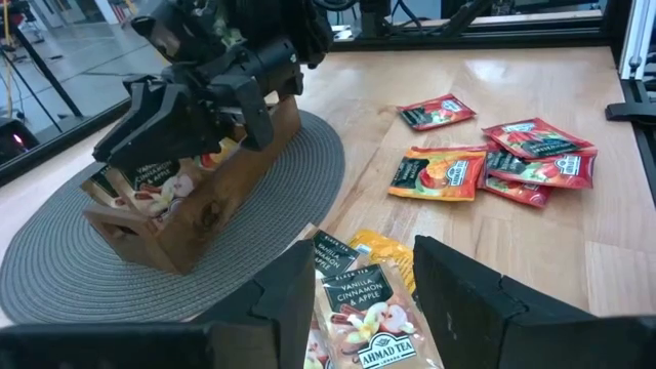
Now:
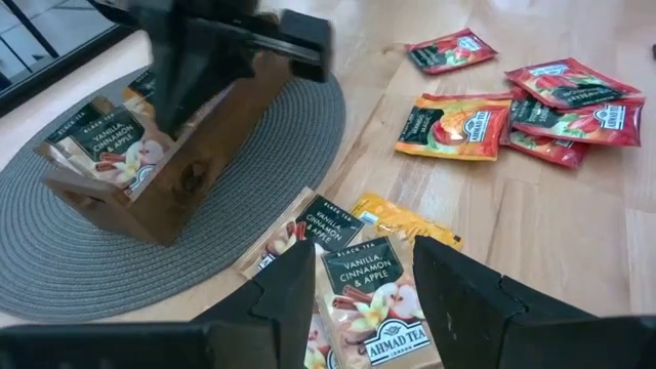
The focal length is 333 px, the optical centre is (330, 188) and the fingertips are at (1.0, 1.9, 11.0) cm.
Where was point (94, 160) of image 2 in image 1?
[135, 189]
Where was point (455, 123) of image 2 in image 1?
[439, 170]
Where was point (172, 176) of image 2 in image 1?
[194, 212]
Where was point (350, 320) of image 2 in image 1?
[345, 333]
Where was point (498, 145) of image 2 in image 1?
[475, 188]
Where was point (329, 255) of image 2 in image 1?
[328, 279]
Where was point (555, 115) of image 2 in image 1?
[523, 163]
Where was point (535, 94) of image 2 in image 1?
[507, 147]
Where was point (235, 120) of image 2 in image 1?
[249, 167]
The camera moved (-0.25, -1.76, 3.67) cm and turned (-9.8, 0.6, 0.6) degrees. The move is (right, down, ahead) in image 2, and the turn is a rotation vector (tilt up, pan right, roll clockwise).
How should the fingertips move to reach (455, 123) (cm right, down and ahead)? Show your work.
Match in image 1: (439, 170)
Lens distortion: small
With the camera's turn undone = (439, 170) rotated by (9.8, -0.6, -0.6) degrees = (437, 111)
Parallax in x = 437 - 455 = -18 px
Pixels from centre = 437 - 330 = 107 px
Depth = (focal length * move right - pixels from centre * move ahead) / parallax = (333 * (-0.25) - 107 * 3.67) / (-18) = (-83.25 - 392.69) / (-18) = -475.94 / (-18) = 26.4 cm
Right of the camera = (x - centre x) * depth / focal length = (455 - 330) * 26.4 / 333 = 9.9 cm
Down from the camera = (y - centre y) * depth / focal length = (123 - 188) * 26.4 / 333 = -5.2 cm
Offset = (right, down, depth) - fingertips = (9.9, -5.2, 26.4) - (1.0, 1.9, 11.0) = (8.9, -7.1, 15.4) cm
Between the fingers? no
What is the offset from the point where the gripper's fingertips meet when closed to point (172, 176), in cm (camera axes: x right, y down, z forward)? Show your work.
Match in image 1: (194, 212)
Lens distortion: small
With the camera's turn undone = (194, 212) rotated by (9.8, -0.6, -0.6) degrees = (190, 156)
Parallax in y = 156 - 176 = -20 px
Pixels from centre = 156 - 188 = -32 px
Depth = (focal length * move down - pixels from centre * move ahead) / parallax = (333 * (-1.76) - (-32) * 3.67) / (-20) = (-586.08 - (-117.44)) / (-20) = -468.64 / (-20) = 23.4 cm
Right of the camera = (x - centre x) * depth / focal length = (172 - 330) * 23.4 / 333 = -11.1 cm
Down from the camera = (y - centre y) * depth / focal length = (176 - 188) * 23.4 / 333 = -0.8 cm
Offset = (right, down, depth) - fingertips = (-11.1, -0.8, 23.4) - (1.0, 1.9, 11.0) = (-12.1, -2.7, 12.4) cm
Between the fingers? no
